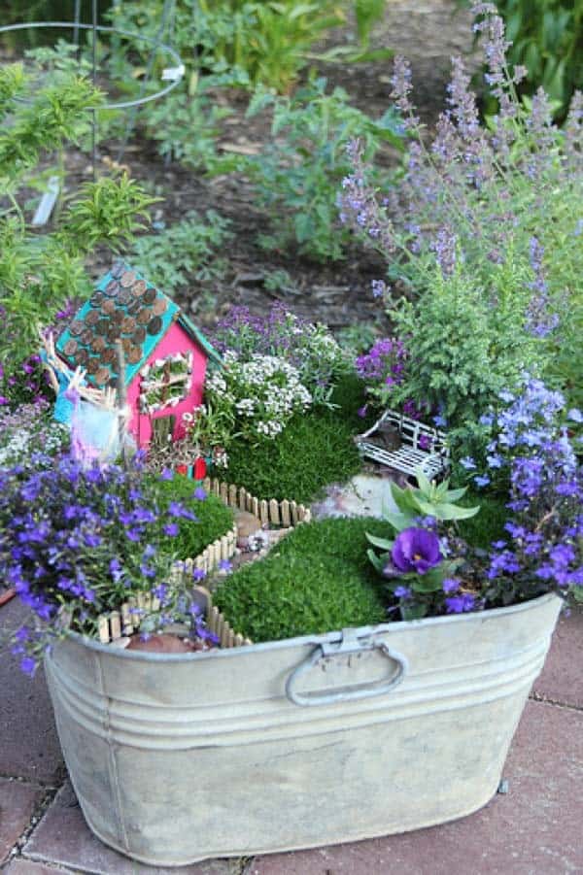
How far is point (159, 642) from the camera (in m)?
2.029
